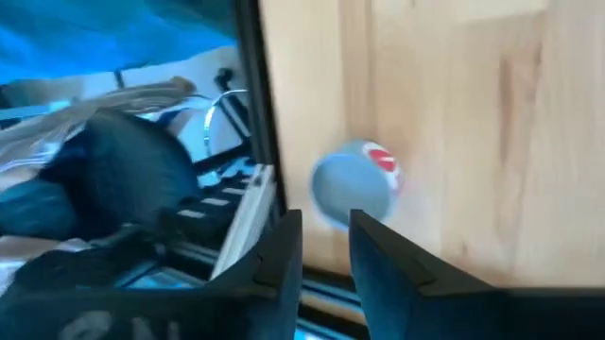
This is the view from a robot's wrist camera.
Input: What distance separates pixel 127,156 from the camera? Answer in a sentence.
Output: That's 68.9 centimeters.
Input: What distance separates pixel 25,203 from the camera? Answer in a sentence.
Output: That's 70.0 centimeters.
Input: What distance separates pixel 575,129 from the camera? Answer in a sentence.
Output: That's 16.5 centimeters.
Input: What distance separates pixel 387,116 from the camera? Answer in a sentence.
Output: That's 21.9 centimeters.
